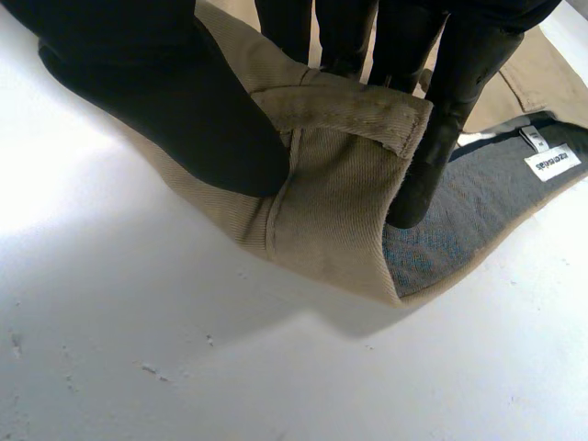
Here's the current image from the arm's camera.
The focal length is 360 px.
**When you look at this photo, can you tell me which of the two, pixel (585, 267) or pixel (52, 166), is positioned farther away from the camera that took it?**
Pixel (585, 267)

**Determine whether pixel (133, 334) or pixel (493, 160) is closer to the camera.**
Pixel (133, 334)

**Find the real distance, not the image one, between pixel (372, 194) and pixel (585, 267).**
6.4 in

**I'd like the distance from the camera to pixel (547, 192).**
7.6 in

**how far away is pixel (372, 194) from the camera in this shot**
3.5 in

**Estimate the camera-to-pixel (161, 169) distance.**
4.5 in

